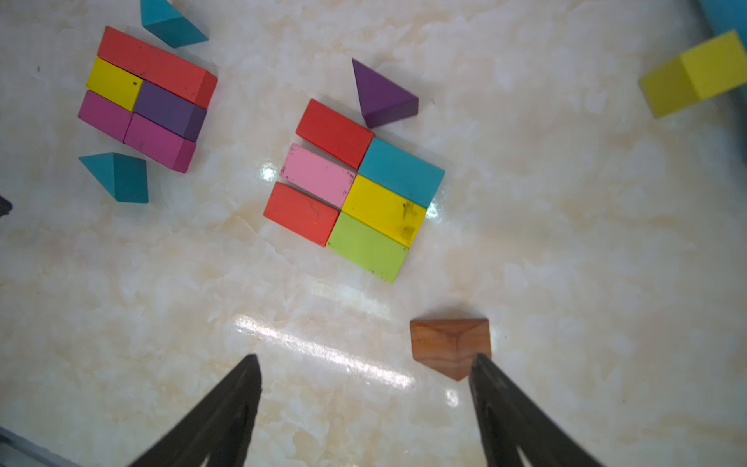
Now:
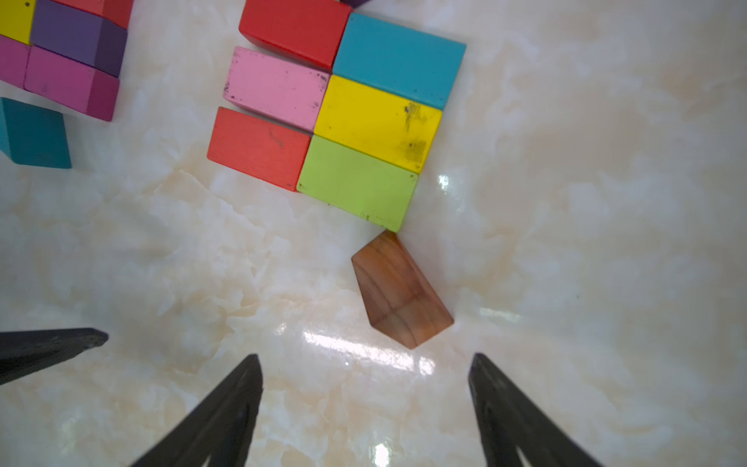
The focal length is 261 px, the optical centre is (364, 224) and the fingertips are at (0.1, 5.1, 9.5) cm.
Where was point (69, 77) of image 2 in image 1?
[162, 141]
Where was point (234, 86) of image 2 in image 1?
[289, 170]
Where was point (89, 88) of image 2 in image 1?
[177, 152]
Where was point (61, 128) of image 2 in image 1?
[144, 172]
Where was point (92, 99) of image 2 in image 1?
[178, 160]
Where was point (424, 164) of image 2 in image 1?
[413, 241]
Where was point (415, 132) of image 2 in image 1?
[408, 221]
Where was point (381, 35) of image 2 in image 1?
[392, 155]
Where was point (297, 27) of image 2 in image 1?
[337, 140]
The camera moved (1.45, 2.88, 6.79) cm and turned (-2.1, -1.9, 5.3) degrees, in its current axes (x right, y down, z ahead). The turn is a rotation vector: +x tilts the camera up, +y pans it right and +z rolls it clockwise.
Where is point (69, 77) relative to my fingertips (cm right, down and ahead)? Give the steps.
Match in image 1: (162, 141)
Lens distortion: small
With the camera's turn undone = (162, 141) rotated by (2.1, 1.9, -5.3) degrees = (166, 151)
Parallax in x = 166 - 69 = 97 px
Pixels from centre = 166 - 364 = -198 px
Depth = (focal length · move right - pixels from centre · move ahead) / parallax = (261 · 1.45 - (-198) · 6.79) / 97 = (378.45 - (-1344.42)) / 97 = 1722.87 / 97 = 17.8 cm
Right of the camera ≈ -20.2 cm
Down from the camera ≈ -9.4 cm
From the fingertips = (right, down, depth) - fingertips = (-20.2, -9.4, 17.8) - (0.1, 5.1, 9.5) = (-20.3, -14.5, 8.3) cm
If I closed now, would that point be between the fingertips? no
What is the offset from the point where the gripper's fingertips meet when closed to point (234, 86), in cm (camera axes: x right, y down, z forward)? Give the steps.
Match in image 1: (289, 170)
Lens distortion: small
With the camera's turn undone = (289, 170) rotated by (2.1, 1.9, -5.3) degrees = (293, 167)
Parallax in y = 167 - 86 = 81 px
Pixels from centre = 167 - 224 = -57 px
Depth = (focal length · move down - pixels from centre · move ahead) / parallax = (261 · 2.88 - (-57) · 6.79) / 81 = (751.68 - (-387.03)) / 81 = 1138.71 / 81 = 14.1 cm
Right of the camera ≈ -7.0 cm
Down from the camera ≈ -6.9 cm
From the fingertips = (right, down, depth) - fingertips = (-7.0, -6.9, 14.1) - (0.1, 5.1, 9.5) = (-7.1, -12.0, 4.6) cm
If I closed now, would that point be between the fingertips? no
